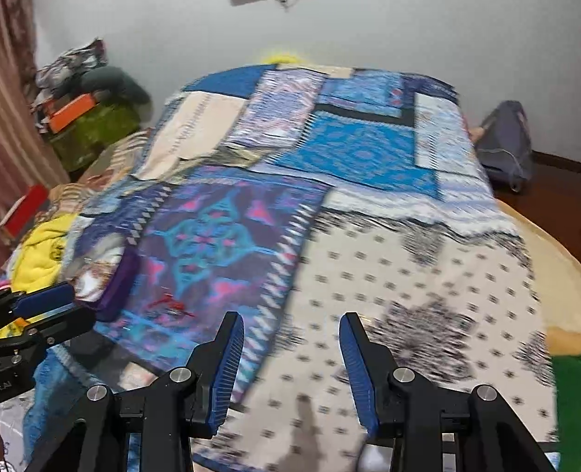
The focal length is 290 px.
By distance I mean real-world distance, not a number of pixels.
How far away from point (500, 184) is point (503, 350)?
1264 mm

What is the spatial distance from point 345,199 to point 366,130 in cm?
30.0

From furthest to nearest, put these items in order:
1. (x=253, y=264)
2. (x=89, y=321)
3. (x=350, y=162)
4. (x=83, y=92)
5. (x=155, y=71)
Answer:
1. (x=155, y=71)
2. (x=83, y=92)
3. (x=350, y=162)
4. (x=253, y=264)
5. (x=89, y=321)

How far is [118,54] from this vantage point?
4.119 feet

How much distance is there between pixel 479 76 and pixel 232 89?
1.190 metres

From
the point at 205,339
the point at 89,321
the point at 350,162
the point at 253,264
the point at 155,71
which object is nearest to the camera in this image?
the point at 89,321

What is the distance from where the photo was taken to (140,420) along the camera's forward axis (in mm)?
57

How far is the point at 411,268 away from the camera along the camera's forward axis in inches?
9.17

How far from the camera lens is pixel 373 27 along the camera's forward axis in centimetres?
100.6

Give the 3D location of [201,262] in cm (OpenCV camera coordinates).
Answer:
(-8.7, 2.5, 26.9)

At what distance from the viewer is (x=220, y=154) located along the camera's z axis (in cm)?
46.4

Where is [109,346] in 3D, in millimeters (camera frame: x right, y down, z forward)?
(-171, 102, 216)

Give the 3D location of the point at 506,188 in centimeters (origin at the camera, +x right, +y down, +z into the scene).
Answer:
(100.7, -23.5, 104.2)

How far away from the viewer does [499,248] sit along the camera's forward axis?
0.204 m

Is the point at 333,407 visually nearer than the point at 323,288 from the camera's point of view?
Yes

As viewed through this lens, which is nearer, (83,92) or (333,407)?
(333,407)

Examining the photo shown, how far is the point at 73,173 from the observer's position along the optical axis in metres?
1.441

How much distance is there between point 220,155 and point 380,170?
0.262 metres

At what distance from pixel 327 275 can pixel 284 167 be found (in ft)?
0.699

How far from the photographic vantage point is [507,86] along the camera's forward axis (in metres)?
0.975

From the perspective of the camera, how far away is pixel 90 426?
0.151 feet

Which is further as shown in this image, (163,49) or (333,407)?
(163,49)

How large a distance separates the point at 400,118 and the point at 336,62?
0.875 m
